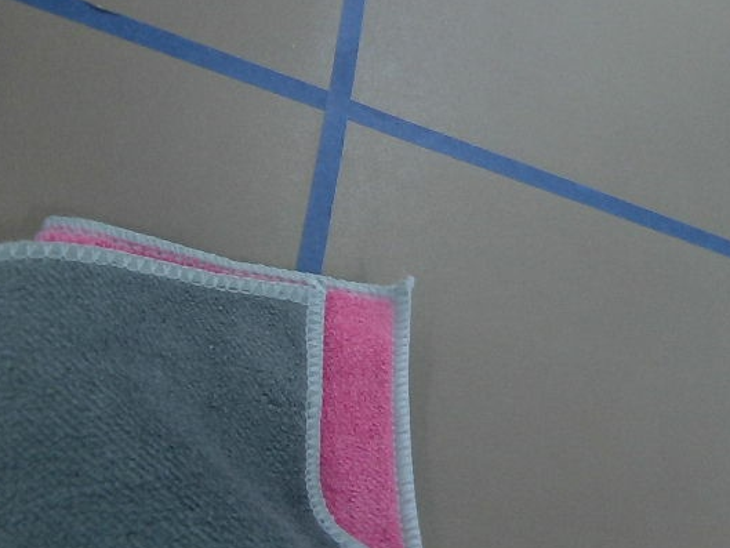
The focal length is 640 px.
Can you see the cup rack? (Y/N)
N.

